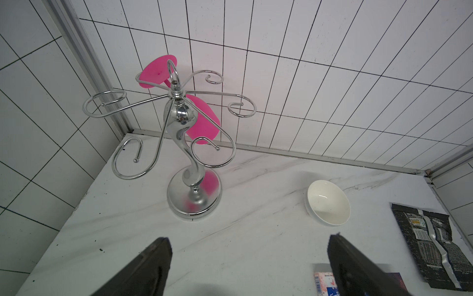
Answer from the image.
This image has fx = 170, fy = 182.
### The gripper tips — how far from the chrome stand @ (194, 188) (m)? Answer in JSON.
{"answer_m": 0.372}

